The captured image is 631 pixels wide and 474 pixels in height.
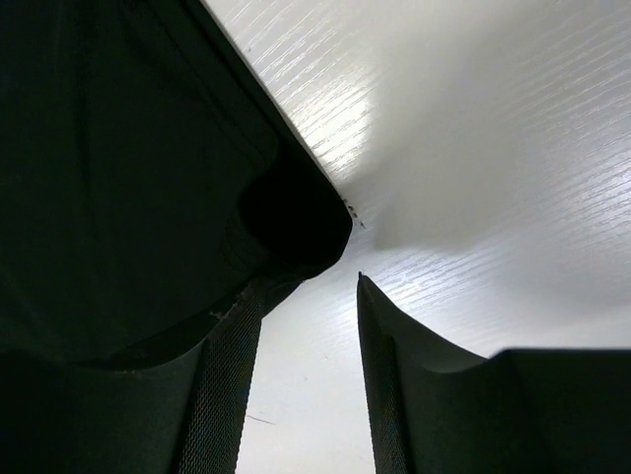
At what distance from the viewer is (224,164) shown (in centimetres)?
16.3

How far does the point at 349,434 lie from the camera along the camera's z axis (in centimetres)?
22.0

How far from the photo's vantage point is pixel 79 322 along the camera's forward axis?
248 mm

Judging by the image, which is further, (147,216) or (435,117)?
(147,216)

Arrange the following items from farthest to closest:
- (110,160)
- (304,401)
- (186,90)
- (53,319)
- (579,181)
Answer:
(53,319), (304,401), (110,160), (186,90), (579,181)

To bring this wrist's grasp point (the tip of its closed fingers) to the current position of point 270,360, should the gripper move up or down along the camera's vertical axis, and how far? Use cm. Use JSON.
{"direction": "down", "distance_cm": 5.1}

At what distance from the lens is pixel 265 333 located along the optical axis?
0.671ft

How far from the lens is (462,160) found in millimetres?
135

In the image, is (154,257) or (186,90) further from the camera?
(154,257)

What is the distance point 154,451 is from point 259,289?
7.9cm

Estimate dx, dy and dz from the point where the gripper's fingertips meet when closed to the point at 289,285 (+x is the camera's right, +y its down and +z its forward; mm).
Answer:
(-11, 5, 33)

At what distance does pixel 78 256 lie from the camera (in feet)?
0.719

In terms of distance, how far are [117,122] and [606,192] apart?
0.634 feet

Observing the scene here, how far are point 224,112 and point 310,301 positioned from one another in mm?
93

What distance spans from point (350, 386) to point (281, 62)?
0.517 feet

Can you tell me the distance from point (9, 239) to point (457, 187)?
0.257 m

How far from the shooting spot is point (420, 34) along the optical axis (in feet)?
0.399

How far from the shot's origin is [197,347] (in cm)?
8.0

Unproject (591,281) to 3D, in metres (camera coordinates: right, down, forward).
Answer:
(0.097, 0.017, 0.139)

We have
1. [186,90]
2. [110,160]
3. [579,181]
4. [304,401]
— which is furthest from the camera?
[304,401]

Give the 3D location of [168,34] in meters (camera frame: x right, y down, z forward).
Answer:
(-0.060, -0.076, 0.146)

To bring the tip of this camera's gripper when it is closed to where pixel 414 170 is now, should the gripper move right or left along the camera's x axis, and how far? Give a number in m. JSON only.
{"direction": "right", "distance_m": 0.039}

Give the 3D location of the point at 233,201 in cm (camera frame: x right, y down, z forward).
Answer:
(-4.0, -1.4, 17.0)

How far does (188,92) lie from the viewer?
0.505 ft

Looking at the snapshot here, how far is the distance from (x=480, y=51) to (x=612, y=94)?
0.040 m

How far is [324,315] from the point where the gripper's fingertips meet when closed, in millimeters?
42
